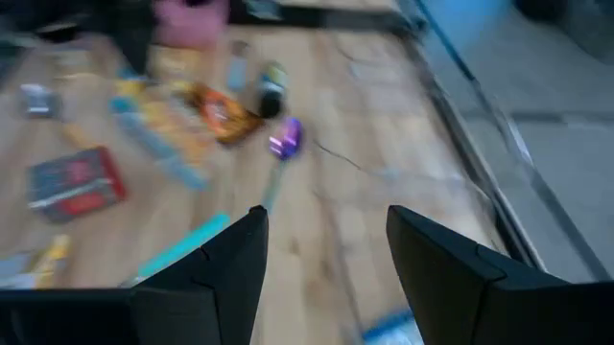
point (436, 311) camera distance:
8.3 cm
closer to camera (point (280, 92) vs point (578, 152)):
Point (280, 92)
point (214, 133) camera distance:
47.2 cm
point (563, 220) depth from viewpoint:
152.0 cm
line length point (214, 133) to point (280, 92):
11.9 cm
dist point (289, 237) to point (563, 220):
172.3 cm
